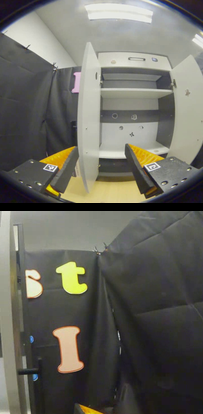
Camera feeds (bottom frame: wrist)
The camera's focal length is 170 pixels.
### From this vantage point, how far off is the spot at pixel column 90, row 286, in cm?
110cm

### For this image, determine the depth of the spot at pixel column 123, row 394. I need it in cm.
88cm

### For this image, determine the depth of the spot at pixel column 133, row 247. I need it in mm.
861mm

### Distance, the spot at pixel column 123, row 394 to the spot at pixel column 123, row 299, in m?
0.63m

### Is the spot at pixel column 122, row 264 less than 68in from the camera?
yes

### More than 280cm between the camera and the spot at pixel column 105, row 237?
no

